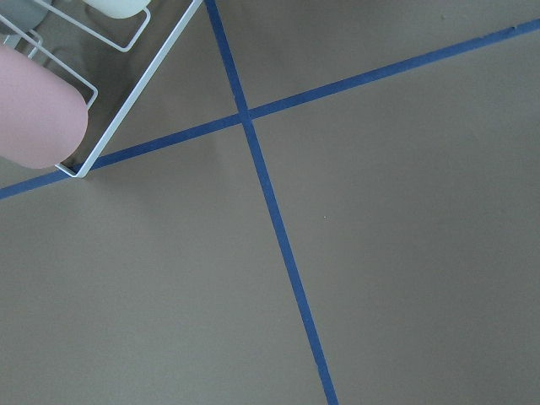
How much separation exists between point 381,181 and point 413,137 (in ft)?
0.167

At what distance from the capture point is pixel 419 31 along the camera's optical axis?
372 mm

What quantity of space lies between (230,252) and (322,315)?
0.109 m

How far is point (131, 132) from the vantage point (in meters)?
0.385

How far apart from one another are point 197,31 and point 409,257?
0.982ft

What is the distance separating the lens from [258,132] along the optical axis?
1.250 ft

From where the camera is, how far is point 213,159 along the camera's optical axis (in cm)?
38.3

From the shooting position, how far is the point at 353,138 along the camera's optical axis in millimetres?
377

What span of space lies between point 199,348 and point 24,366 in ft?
0.594

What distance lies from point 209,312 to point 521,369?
0.309 m

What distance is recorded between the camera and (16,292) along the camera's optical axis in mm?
395

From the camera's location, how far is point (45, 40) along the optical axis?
384 millimetres

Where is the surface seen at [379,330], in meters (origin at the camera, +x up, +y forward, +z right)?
(-0.122, 0.382, 0.106)

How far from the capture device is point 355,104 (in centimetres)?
37.6

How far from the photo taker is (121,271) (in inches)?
15.36

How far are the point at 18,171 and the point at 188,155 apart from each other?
6.82 inches

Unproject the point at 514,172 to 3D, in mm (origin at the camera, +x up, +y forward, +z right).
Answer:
(31, 373, 232)

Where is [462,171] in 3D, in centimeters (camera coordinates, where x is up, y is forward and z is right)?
(3.2, 37.4, 18.4)
